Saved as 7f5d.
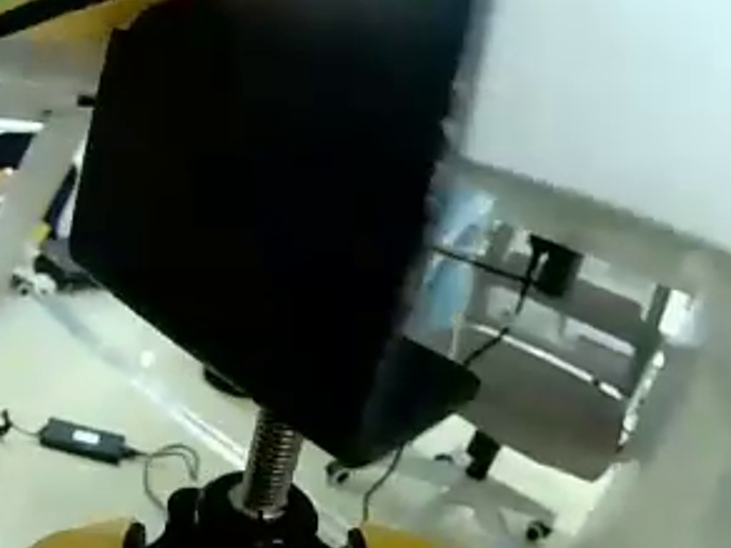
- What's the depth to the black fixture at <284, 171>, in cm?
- 4.7 cm.
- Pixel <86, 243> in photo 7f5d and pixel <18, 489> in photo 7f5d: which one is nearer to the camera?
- Pixel <86, 243> in photo 7f5d.
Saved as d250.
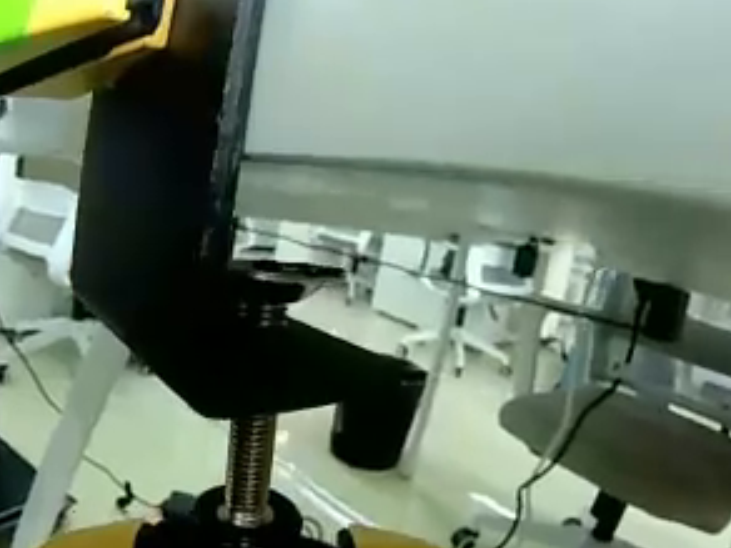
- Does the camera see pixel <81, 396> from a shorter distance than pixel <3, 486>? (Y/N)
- Y.
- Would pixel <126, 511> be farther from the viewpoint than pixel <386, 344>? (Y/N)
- N.
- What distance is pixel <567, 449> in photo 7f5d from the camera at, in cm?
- 86.8 cm.
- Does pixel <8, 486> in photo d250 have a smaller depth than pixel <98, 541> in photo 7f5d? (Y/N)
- N.
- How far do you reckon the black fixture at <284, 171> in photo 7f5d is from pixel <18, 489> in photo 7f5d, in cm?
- 104.0 cm.
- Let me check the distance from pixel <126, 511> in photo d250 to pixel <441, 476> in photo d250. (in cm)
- 89.9 cm.
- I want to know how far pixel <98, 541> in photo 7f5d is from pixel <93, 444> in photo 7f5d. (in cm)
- 106.4 cm.
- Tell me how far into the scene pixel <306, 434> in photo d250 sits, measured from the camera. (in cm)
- 159.1 cm.
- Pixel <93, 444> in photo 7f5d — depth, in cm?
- 96.4 cm.
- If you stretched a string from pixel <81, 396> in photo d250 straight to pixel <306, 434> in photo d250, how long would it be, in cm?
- 99.1 cm.
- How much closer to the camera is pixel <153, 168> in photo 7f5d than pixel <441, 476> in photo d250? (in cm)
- 142.6 cm.
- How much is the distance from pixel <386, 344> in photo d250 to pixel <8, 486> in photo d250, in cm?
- 222.2 cm.
